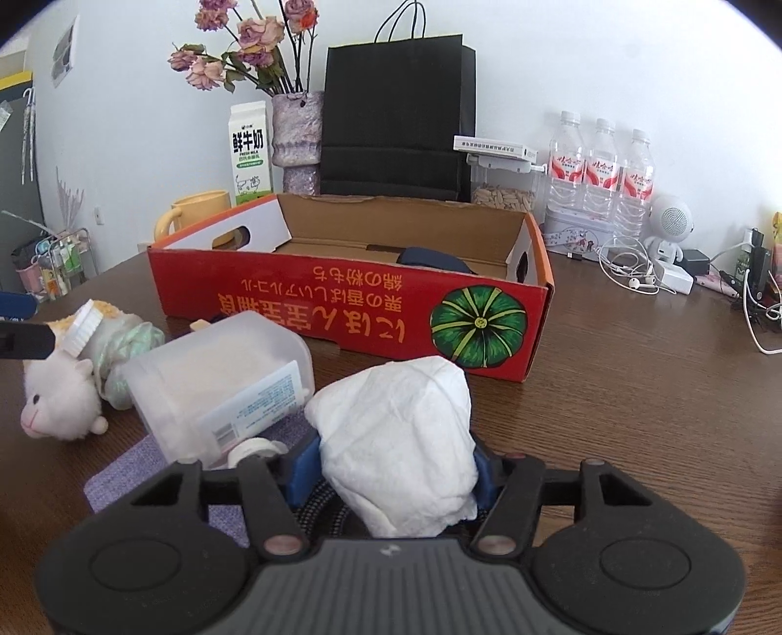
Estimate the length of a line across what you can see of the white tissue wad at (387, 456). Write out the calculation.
Actual size ≈ 4.9 cm
Opposite edges: (324, 475), (469, 432)
Apparent size = √((469 − 324)² + (475 − 432)²) = 151 px
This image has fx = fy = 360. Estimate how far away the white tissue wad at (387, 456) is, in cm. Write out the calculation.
Distance from the camera = focal length × actual size / apparent size = 360 × 4.9 / 151 = 11.7 cm
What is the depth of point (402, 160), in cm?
52.4
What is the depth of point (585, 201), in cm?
49.0
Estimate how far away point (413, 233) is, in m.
0.419
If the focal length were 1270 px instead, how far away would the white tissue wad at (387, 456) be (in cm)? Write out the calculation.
Distance from the camera = focal length × actual size / apparent size = 1270 × 4.9 / 151 = 41.2 cm
